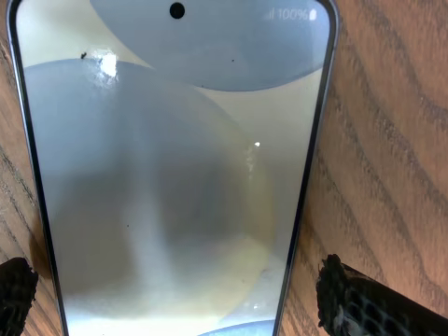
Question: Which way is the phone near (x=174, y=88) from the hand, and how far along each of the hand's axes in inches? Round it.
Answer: left by 0 inches, then up by 2 inches, then forward by 0 inches

